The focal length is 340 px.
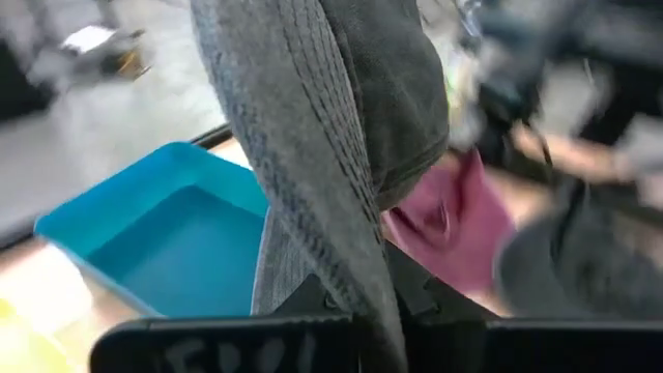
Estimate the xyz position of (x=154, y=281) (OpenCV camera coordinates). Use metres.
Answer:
(-0.192, 0.098, 0.357)

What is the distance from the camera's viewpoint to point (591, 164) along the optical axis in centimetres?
54.0

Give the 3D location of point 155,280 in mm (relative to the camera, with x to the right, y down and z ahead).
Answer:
(-192, 97, 358)

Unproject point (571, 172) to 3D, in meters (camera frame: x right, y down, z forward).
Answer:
(0.368, -0.027, 0.516)

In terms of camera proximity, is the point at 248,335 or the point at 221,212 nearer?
the point at 248,335

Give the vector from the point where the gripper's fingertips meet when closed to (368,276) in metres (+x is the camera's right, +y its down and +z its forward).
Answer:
(-0.003, -0.002, -0.042)

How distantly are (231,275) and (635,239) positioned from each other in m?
0.497

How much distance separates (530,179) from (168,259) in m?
0.515

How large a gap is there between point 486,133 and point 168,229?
1.533ft

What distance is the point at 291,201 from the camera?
0.216ft

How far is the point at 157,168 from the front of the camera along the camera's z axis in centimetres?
42.5

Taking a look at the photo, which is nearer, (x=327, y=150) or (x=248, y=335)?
(x=248, y=335)

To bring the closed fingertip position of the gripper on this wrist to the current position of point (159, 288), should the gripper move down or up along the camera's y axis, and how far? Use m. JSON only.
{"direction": "down", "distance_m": 0.085}

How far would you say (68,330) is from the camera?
31.3 cm

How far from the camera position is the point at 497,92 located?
1.541 feet

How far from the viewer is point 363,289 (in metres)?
0.065

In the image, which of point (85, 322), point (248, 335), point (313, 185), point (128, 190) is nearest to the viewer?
point (248, 335)

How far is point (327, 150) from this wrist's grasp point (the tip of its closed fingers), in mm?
46

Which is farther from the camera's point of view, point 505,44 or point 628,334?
point 505,44

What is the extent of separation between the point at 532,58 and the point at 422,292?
504 millimetres

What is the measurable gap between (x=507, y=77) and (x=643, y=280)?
0.964 feet

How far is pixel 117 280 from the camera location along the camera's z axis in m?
0.355

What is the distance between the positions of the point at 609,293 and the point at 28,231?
655 millimetres

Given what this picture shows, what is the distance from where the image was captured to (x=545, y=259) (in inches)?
14.47

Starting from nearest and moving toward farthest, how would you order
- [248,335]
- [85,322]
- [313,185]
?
1. [248,335]
2. [313,185]
3. [85,322]

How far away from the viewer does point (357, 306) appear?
6.2cm

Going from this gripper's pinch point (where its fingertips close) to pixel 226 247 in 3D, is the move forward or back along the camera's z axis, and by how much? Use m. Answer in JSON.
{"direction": "forward", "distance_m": 0.287}
